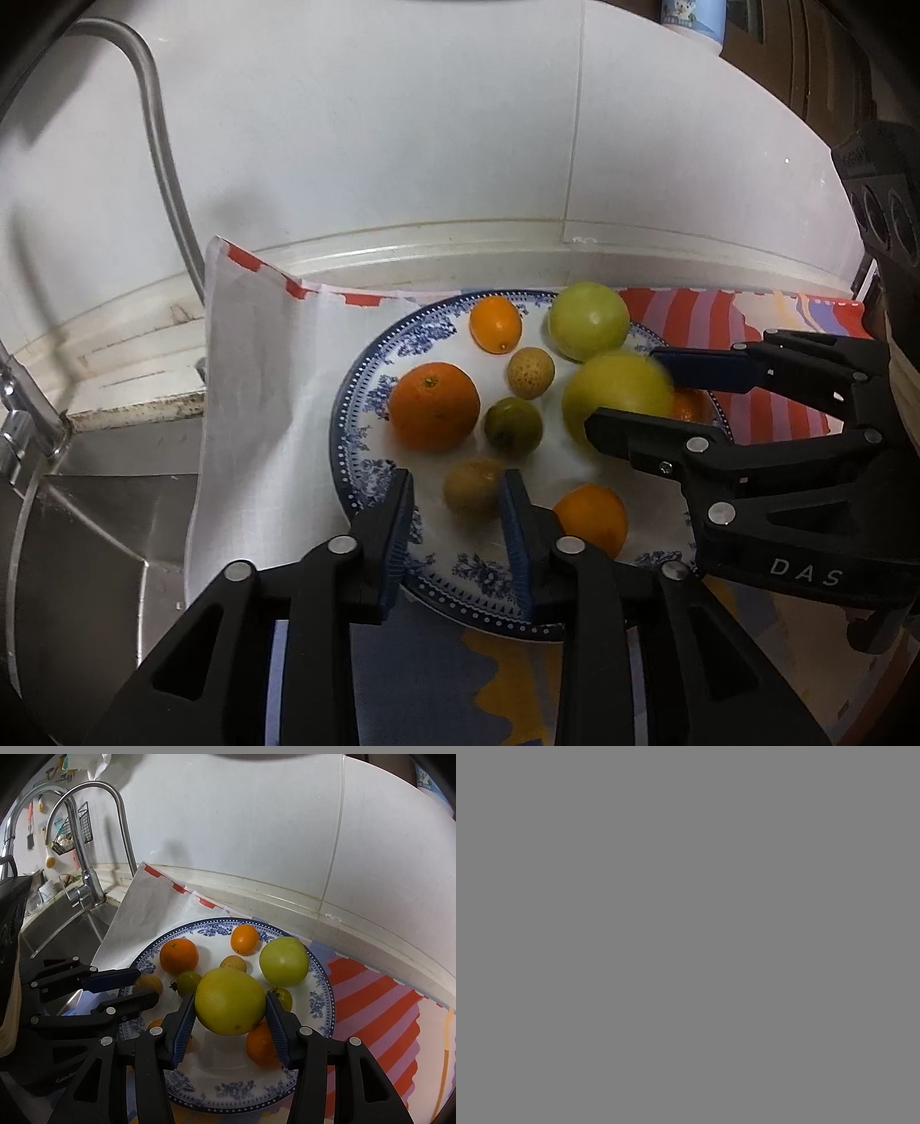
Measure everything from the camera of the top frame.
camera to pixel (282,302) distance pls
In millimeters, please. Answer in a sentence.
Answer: The depth of pixel (282,302) is 180 millimeters.
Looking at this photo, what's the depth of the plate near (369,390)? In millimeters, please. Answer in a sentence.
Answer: The z-distance from the camera to the plate near (369,390) is 181 millimeters.
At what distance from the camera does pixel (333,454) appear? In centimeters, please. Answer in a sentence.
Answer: The distance between the lens and pixel (333,454) is 15.0 centimeters.
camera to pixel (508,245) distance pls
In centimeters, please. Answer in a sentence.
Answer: The distance between the lens and pixel (508,245) is 23.7 centimeters.
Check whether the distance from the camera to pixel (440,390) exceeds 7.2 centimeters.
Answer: yes
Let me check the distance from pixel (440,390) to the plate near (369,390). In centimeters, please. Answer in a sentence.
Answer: Between pixel (440,390) and the plate near (369,390), the distance is 4.9 centimeters.
